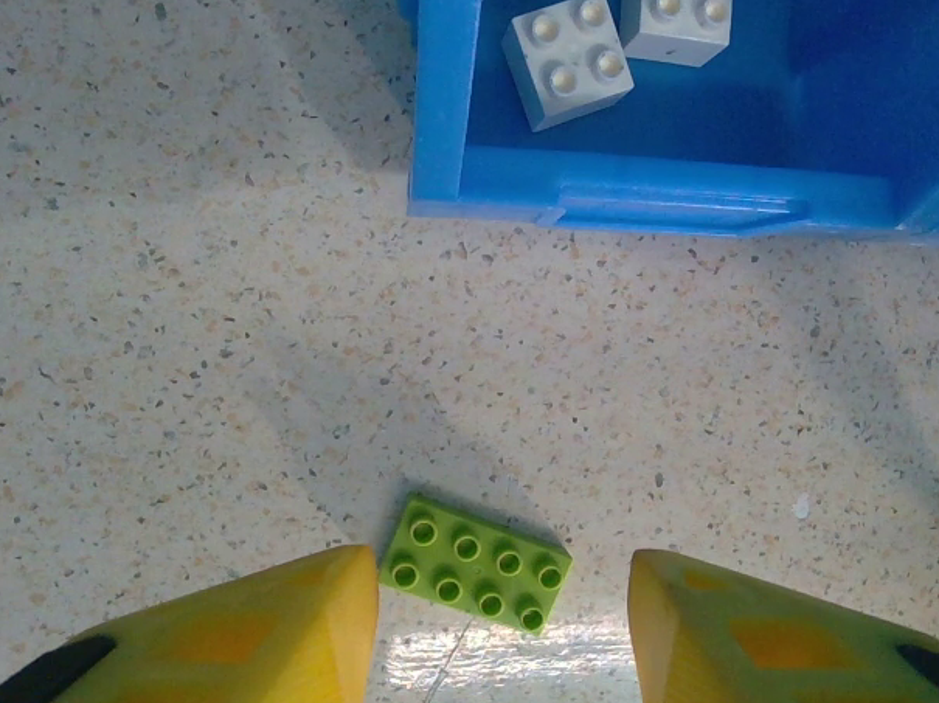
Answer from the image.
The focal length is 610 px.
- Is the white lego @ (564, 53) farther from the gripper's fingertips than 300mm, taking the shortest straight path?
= nope
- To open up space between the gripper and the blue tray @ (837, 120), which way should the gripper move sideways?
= left
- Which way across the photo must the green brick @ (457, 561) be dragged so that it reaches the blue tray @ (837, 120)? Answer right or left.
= right
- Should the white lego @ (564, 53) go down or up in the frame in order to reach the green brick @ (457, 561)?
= down
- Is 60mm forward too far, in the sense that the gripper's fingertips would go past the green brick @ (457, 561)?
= nope
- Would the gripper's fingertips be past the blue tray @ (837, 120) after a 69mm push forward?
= nope
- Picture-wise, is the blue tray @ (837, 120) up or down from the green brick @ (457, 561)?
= up
